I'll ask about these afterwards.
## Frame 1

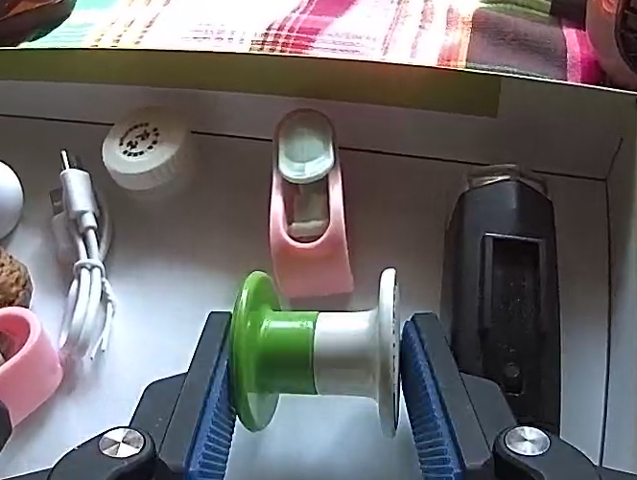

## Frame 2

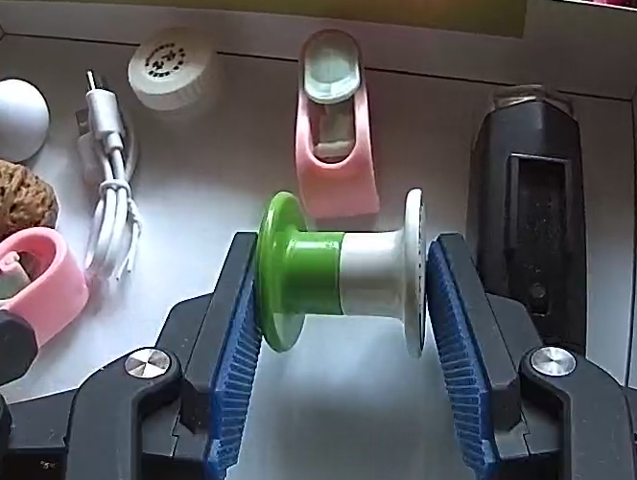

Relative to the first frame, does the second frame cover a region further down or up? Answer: down
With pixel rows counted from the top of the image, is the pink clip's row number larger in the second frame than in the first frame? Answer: no
